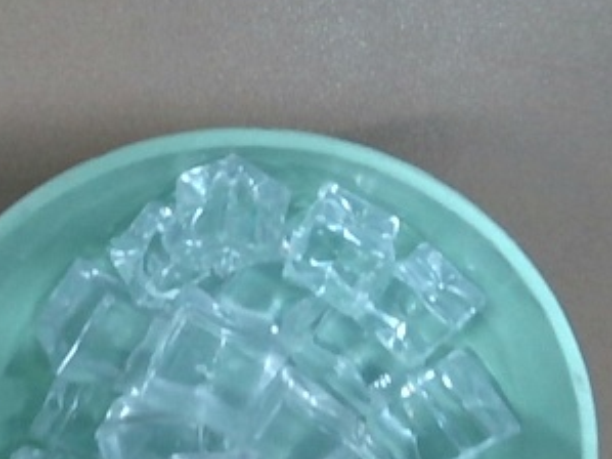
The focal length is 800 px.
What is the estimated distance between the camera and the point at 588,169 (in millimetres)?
194

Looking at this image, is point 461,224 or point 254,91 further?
point 254,91

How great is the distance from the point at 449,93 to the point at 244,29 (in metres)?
0.05

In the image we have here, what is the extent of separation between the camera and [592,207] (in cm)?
19.6

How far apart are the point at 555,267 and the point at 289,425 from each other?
3.09 inches

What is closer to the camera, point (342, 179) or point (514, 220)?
point (342, 179)

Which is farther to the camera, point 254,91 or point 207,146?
point 254,91

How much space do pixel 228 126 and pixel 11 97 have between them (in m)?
0.05

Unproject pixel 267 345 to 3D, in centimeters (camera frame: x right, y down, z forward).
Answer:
(-0.8, 2.5, 16.8)

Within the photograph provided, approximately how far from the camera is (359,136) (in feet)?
0.62

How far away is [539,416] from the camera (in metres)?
0.16

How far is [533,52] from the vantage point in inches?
7.41

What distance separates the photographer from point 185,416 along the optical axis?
16.4 centimetres

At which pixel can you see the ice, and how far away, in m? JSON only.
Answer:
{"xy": [263, 371], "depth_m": 0.167}

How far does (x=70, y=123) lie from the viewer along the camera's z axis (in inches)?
7.26

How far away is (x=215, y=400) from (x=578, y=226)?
9.8cm

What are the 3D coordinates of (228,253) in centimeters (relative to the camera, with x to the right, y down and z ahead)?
(-1.6, 0.5, 16.1)

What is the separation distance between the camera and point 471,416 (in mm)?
168
